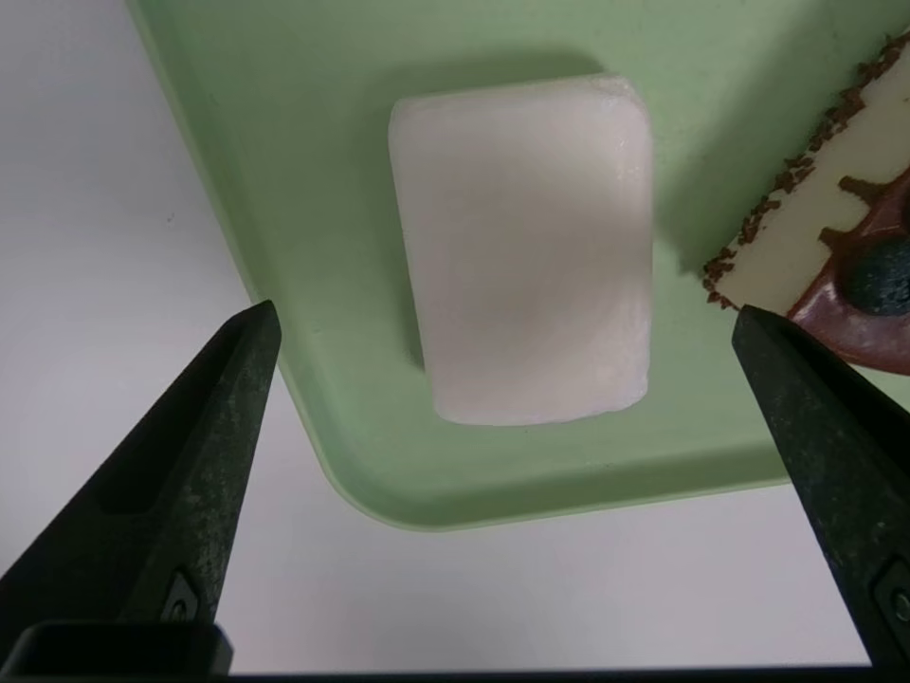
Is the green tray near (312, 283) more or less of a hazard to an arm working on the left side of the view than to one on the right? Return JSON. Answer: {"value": "more"}
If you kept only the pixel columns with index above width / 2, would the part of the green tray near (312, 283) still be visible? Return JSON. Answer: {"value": "no"}
